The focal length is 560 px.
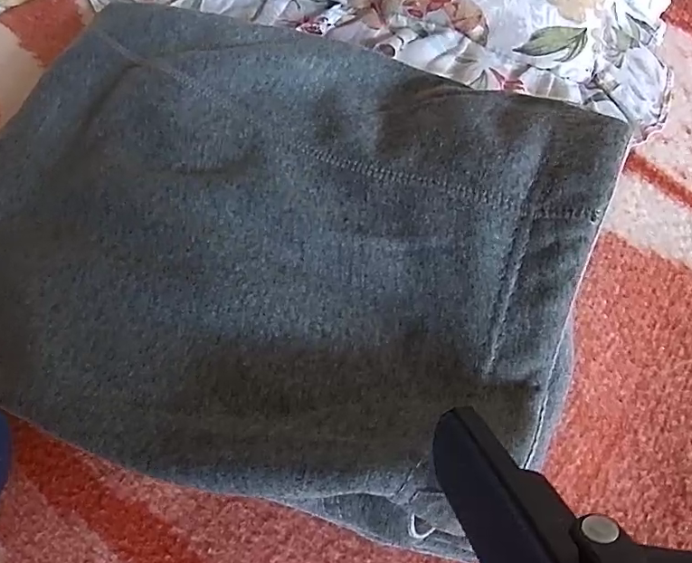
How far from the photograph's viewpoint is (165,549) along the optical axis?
19.0 centimetres

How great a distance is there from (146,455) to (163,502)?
0.182ft

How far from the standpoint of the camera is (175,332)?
19.4 centimetres

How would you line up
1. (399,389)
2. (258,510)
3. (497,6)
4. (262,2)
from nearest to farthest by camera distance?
(399,389), (258,510), (497,6), (262,2)

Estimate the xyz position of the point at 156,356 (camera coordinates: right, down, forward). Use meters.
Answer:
(-0.066, 0.027, 0.188)

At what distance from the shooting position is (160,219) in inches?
8.39

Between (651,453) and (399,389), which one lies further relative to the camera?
(651,453)

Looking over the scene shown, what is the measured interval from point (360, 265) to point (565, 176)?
0.082 m

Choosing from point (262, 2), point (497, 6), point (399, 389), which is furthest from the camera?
point (262, 2)

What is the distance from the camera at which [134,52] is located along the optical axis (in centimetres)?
26.8

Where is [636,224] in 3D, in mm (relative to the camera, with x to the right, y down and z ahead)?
(157, -28, 268)

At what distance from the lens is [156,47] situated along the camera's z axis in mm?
265

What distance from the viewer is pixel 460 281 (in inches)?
7.50

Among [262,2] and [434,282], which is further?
[262,2]

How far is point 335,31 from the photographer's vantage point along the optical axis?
1.116ft

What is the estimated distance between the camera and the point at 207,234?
0.687 ft

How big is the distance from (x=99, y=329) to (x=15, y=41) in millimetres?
334

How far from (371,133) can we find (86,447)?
16.5 centimetres

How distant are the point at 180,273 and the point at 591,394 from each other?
0.179 m

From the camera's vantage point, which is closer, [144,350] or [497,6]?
[144,350]

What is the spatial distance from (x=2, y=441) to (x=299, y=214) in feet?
0.466

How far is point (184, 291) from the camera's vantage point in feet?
0.657

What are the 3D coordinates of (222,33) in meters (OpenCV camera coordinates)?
(-0.059, -0.128, 0.261)
